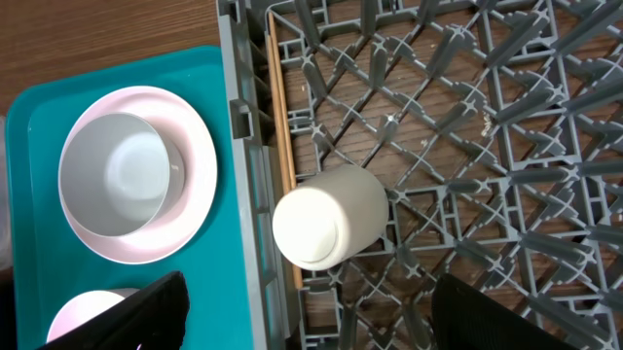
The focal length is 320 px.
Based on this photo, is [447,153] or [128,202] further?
[128,202]

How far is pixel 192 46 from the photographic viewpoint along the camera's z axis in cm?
34.9

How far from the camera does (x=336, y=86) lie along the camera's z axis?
0.316 meters

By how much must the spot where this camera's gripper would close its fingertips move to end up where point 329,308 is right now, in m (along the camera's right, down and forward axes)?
(0.020, 0.095, 0.209)

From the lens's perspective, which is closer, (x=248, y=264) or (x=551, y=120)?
(x=248, y=264)

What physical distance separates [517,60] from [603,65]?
59 millimetres

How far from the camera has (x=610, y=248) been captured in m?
0.256

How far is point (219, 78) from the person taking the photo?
0.337 metres

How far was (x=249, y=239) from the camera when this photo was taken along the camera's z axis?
0.220 metres

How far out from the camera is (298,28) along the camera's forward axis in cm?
30.8

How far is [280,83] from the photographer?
0.300 m

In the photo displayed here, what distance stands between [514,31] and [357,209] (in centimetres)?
19.3

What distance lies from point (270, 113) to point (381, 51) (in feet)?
0.425

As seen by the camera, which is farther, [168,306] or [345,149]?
[345,149]

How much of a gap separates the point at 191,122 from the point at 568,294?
37.7cm

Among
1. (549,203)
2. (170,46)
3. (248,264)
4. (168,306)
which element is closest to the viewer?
(168,306)

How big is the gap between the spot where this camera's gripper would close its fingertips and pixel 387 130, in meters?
0.164

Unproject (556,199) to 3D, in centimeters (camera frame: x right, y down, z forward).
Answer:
(19.9, 2.1, 25.1)

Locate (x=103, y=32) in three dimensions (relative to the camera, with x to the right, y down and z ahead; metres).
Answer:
(-0.244, -0.168, 0.372)

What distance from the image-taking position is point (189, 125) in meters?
0.328

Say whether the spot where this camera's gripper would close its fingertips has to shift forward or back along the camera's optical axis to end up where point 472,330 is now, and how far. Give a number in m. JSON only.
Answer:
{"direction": "back", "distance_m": 0.022}

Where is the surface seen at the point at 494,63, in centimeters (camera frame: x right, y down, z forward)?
(16.1, -9.6, 27.2)

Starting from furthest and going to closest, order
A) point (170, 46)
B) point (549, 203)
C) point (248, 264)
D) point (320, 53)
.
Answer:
point (170, 46)
point (320, 53)
point (549, 203)
point (248, 264)

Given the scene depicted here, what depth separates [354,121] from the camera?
1.016 ft

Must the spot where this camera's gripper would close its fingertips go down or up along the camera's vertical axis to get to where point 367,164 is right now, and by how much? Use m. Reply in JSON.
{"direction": "up", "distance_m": 0.044}

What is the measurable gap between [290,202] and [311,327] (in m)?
0.162
